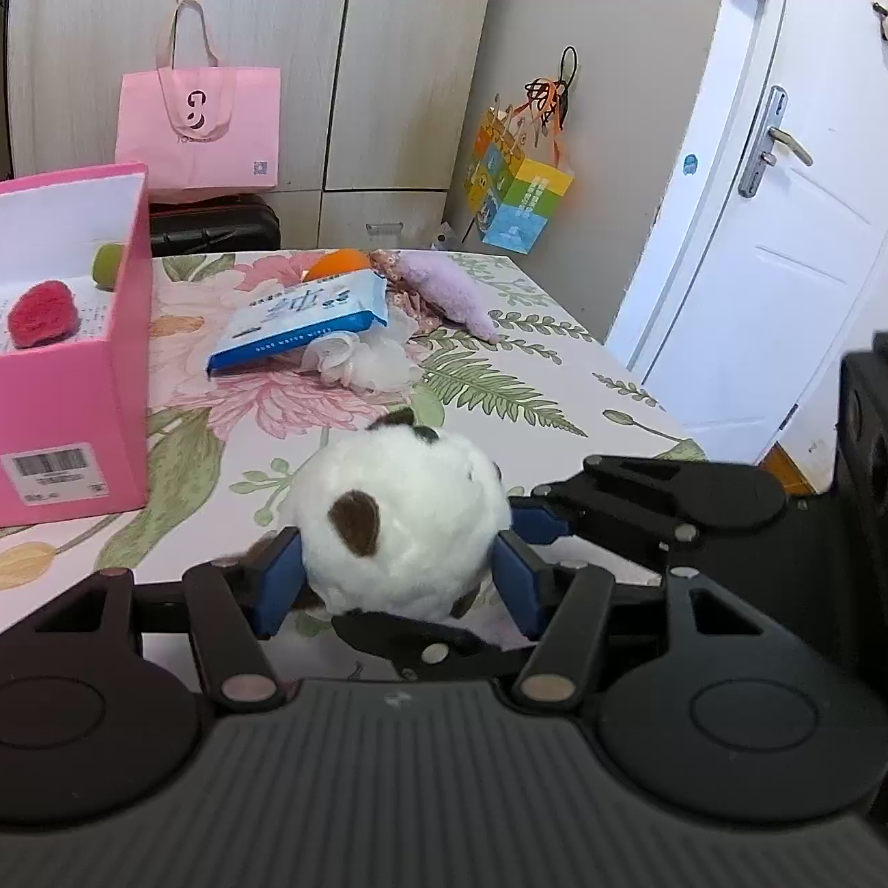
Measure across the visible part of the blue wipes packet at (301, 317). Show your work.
True span: about 12.0 cm
Endpoints: (217, 341), (386, 293)
Span in pixels = sqrt((386 - 217)^2 + (341 - 293)^2) = 176 px
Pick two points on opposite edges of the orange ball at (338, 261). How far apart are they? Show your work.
True span: about 4.8 cm
Endpoints: (308, 269), (368, 255)
Span in pixels = sqrt((368 - 308)^2 + (269 - 255)^2) = 62 px
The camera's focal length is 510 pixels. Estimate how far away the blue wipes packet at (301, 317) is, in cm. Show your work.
Depth = focal length * true span / span in pixels = 510 * 12.0 / 176 = 34.8 cm
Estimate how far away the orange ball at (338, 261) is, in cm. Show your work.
Depth = focal length * true span / span in pixels = 510 * 4.8 / 62 = 39.5 cm
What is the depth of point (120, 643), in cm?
6.4
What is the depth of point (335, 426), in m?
0.321
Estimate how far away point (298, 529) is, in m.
0.144
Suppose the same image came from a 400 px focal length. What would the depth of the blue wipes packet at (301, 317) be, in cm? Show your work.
Depth = focal length * true span / span in pixels = 400 * 12.0 / 176 = 27.3 cm
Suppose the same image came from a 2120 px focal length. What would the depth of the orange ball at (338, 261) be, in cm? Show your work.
Depth = focal length * true span / span in pixels = 2120 * 4.8 / 62 = 164.1 cm
